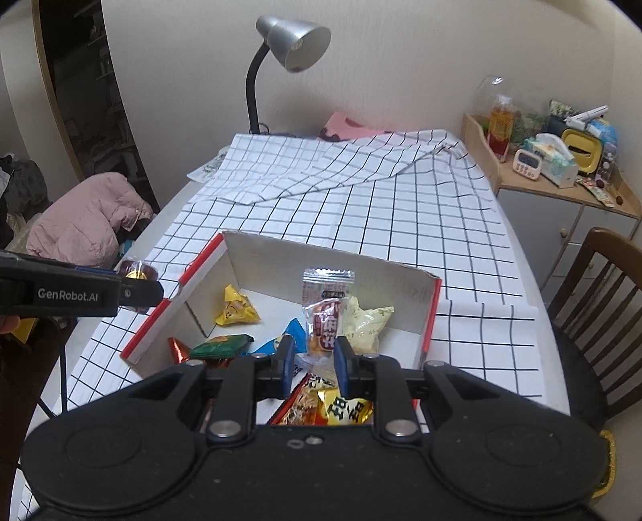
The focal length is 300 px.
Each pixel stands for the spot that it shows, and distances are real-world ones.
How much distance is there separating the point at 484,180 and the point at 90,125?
12.849 ft

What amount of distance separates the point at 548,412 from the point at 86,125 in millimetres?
4099

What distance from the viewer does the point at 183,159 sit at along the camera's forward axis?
1.064 metres

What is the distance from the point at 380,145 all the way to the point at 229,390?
2.579 feet

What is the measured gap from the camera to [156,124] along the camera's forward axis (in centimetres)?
95.9

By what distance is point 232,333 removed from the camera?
39.8cm

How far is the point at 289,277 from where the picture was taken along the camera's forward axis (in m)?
0.394

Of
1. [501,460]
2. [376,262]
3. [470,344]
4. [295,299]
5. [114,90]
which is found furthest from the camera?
[114,90]

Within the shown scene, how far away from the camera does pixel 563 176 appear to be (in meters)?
0.548

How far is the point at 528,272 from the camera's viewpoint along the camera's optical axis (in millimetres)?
424

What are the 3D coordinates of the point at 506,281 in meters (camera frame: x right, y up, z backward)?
(0.311, -0.012, -0.418)

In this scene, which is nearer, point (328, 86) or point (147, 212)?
point (328, 86)

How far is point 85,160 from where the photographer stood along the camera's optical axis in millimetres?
2434

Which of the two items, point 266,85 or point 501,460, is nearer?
point 501,460

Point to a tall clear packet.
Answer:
[326,310]

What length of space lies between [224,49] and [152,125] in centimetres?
44.5

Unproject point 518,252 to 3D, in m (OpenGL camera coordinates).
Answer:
(0.374, 0.039, -0.458)

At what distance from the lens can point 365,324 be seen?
1.088 ft
